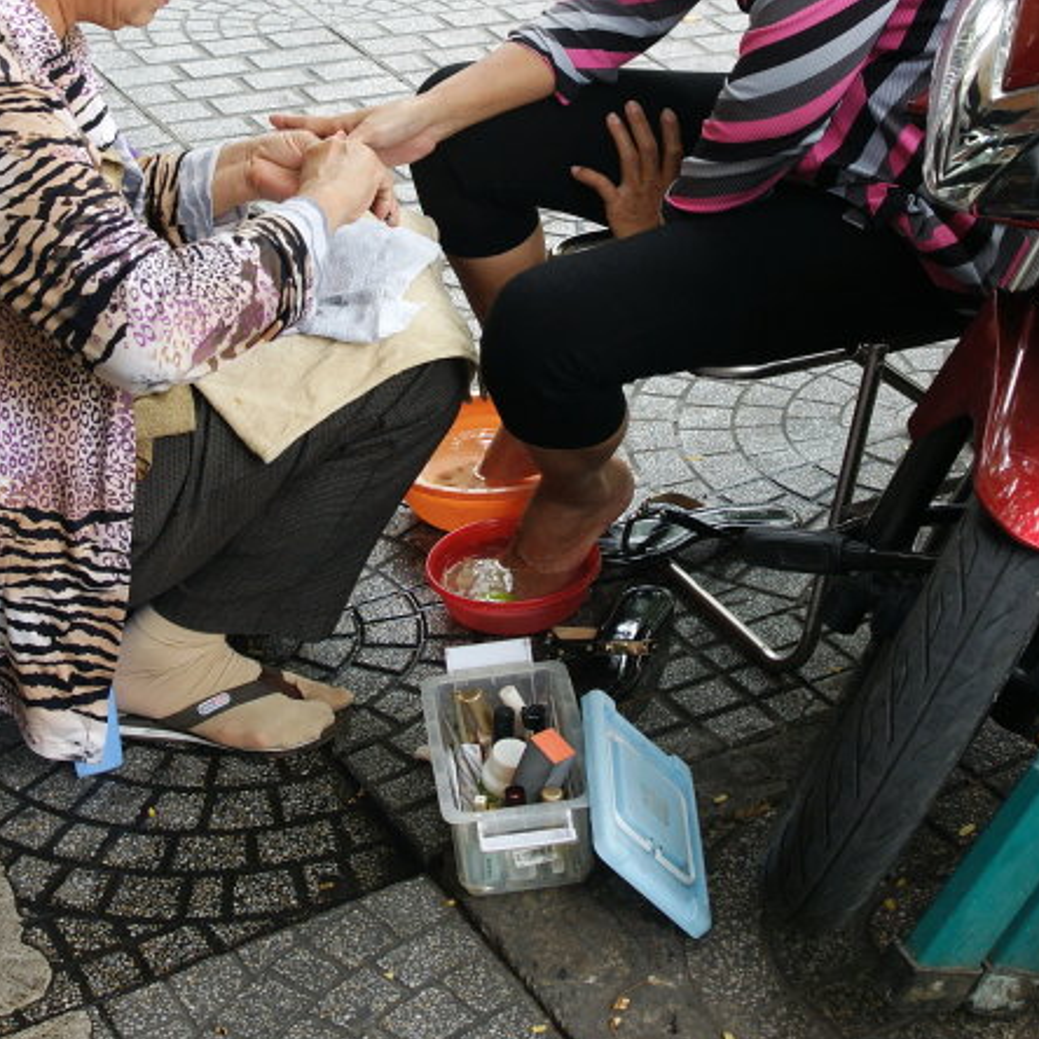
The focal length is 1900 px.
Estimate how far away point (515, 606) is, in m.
2.840
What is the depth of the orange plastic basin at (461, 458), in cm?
310.2
